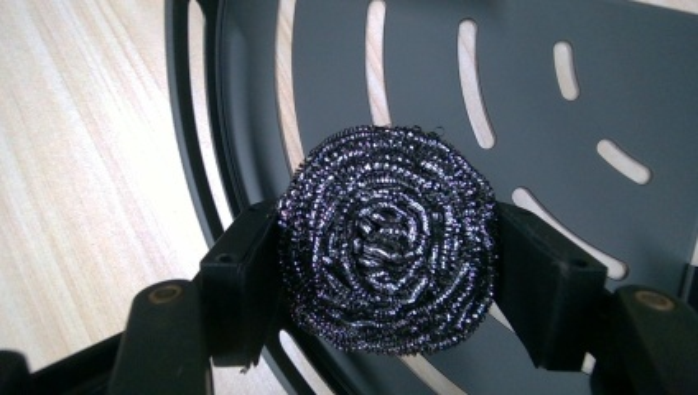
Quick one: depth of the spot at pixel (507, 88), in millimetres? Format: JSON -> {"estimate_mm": 155}
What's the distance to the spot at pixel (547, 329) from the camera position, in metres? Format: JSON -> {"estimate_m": 0.066}
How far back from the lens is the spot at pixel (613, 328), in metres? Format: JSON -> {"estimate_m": 0.060}
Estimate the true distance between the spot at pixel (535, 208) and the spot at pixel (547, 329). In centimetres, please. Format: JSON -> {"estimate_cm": 9.9}
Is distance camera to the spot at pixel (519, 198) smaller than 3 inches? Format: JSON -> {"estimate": false}
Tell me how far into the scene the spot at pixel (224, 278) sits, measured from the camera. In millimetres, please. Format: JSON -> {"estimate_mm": 63}
